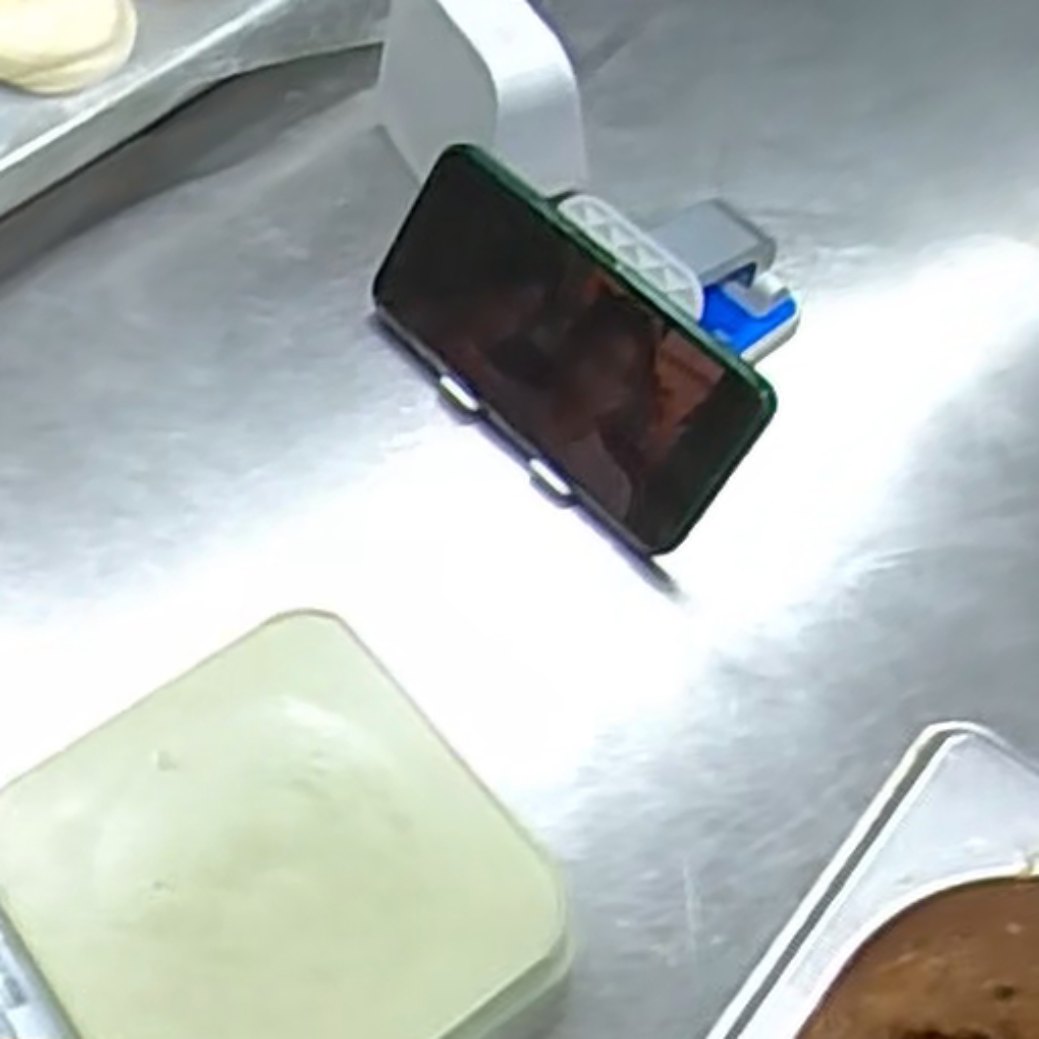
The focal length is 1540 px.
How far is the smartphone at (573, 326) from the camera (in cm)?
56.7
